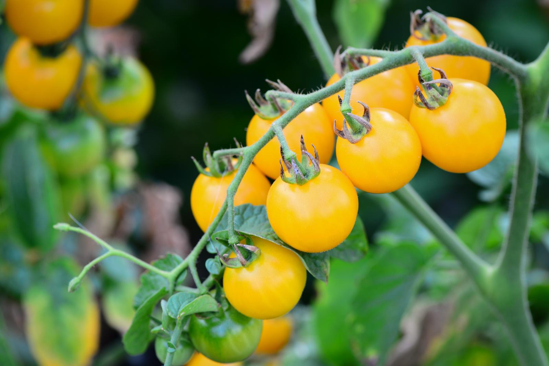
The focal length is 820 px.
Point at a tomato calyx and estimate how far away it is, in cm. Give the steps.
Location: (217, 163)
Edges: (194, 164), (241, 161)
Apparent span = sqrt((241 - 194)^2 + (164 - 161)^2) = 47 px
Actual span ≈ 1.6 cm
Distance from the camera = focal length * actual span / apparent span = 820 * 1.6 / 47 = 27.9 cm
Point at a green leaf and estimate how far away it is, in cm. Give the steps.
Location: (265, 231)
Edges: (225, 214), (329, 270)
Apparent span = sqrt((329 - 225)^2 + (270 - 214)^2) = 118 px
Actual span ≈ 3.8 cm
Distance from the camera = focal length * actual span / apparent span = 820 * 3.8 / 118 = 26.4 cm
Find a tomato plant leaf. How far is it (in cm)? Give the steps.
Location: (141, 325)
Edges: (129, 354), (161, 287)
Apparent span = sqrt((161 - 129)^2 + (354 - 287)^2) = 74 px
Actual span ≈ 2.5 cm
Distance from the camera = focal length * actual span / apparent span = 820 * 2.5 / 74 = 27.7 cm
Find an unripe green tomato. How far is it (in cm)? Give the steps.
Location: (225, 335)
Edges: (189, 333), (260, 337)
Apparent span = sqrt((260 - 189)^2 + (337 - 333)^2) = 71 px
Actual span ≈ 2.3 cm
Distance from the camera = focal length * actual span / apparent span = 820 * 2.3 / 71 = 26.6 cm
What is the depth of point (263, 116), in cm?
27.2
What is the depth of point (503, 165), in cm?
40.6
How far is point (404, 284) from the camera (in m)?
0.375
